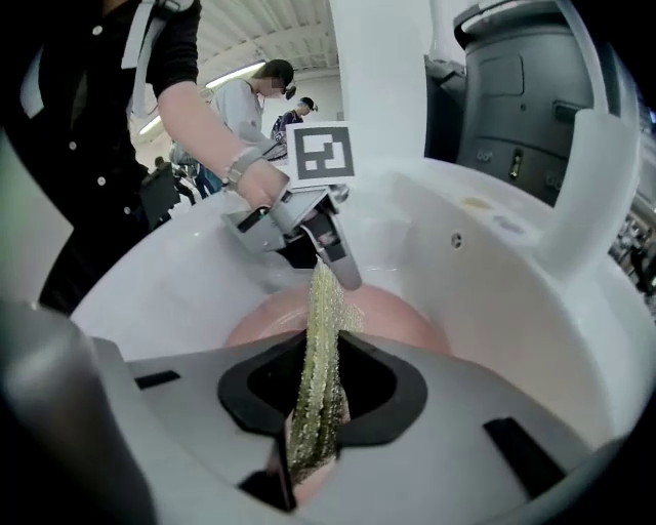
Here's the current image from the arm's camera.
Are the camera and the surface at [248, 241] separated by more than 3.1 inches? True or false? True.
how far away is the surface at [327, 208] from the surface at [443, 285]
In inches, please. 6.6 inches.
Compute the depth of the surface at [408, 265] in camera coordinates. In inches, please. 9.7 inches.
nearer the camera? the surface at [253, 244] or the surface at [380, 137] The surface at [253, 244].
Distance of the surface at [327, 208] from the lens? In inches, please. 5.8 inches.
